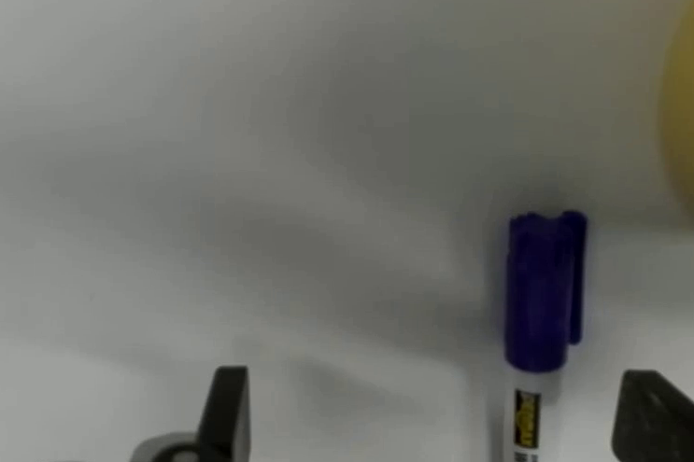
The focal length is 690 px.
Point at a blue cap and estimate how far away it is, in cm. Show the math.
Location: (547, 240)
Edge pixels: (541, 372), (548, 218)
Size in pixels = sqrt((548 - 541)^2 + (372 - 218)^2) = 154 px
Real size ≈ 3.8 cm
Depth = focal length * real size / size in pixels = 690 * 3.8 / 154 = 17.0 cm
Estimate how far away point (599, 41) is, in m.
0.14
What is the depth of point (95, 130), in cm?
15.3
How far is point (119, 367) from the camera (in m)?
0.19
